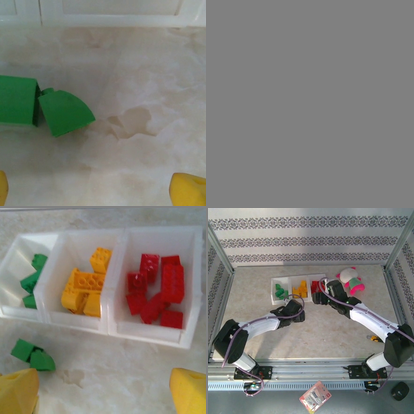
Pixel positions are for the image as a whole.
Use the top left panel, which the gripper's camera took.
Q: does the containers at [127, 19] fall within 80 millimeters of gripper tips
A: No.
